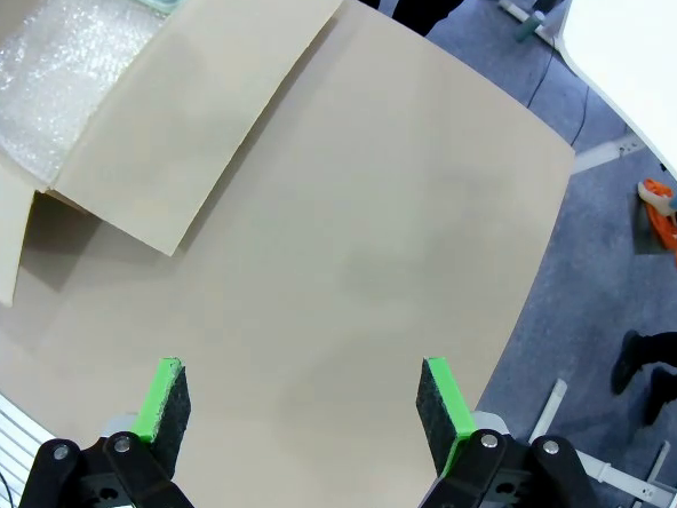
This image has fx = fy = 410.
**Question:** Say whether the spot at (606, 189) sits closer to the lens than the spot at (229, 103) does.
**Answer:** no

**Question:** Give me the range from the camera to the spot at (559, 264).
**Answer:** 146.4 cm

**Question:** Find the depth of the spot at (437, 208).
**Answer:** 43.0 cm

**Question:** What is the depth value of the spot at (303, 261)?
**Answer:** 40.0 cm

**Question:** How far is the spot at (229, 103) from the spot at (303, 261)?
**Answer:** 16.6 cm

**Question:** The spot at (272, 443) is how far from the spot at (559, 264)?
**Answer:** 143.9 cm

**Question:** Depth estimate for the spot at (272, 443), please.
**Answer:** 37.8 cm

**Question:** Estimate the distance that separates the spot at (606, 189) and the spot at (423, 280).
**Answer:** 161.0 cm

